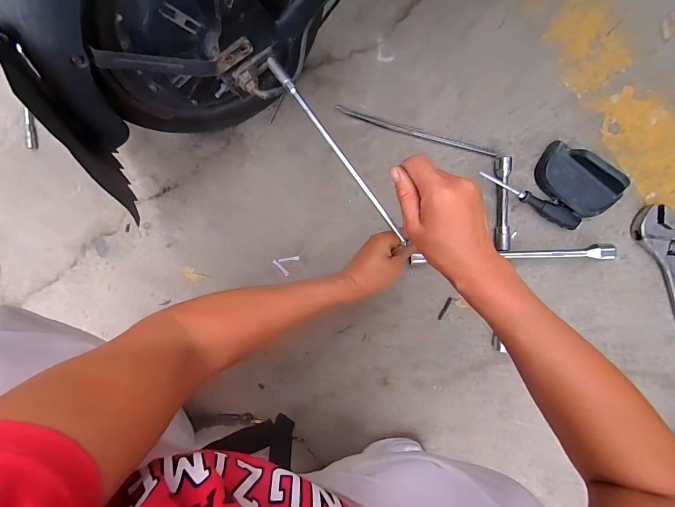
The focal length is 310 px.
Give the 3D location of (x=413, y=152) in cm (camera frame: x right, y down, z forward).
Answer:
(14.3, -18.8, 57.6)

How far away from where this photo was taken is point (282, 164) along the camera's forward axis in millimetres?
572

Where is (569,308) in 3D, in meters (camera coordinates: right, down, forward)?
(0.437, 0.104, 0.580)

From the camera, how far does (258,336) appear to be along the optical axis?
1.095 ft

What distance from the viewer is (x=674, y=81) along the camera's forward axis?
1.780 ft

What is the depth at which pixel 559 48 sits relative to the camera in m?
0.55

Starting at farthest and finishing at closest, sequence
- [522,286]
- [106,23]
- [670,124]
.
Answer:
[670,124] → [106,23] → [522,286]

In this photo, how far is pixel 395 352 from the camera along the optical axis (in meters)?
0.59

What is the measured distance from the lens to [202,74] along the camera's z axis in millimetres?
367

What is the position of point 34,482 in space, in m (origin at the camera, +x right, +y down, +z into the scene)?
(-0.131, 0.099, 0.133)

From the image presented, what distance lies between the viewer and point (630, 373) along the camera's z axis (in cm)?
58.7

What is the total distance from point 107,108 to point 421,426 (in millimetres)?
709

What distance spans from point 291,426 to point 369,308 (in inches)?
9.33

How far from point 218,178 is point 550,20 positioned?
662 millimetres

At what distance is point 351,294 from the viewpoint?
402 mm

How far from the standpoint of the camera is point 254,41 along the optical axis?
0.36 meters

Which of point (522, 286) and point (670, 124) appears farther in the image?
point (670, 124)

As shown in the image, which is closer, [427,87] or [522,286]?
[522,286]

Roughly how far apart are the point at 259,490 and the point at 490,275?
256mm

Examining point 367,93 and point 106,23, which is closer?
point 106,23

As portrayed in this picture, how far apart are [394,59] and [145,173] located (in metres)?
0.51

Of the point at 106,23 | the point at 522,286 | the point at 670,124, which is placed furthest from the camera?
the point at 670,124

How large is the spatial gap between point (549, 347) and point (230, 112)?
0.56 metres
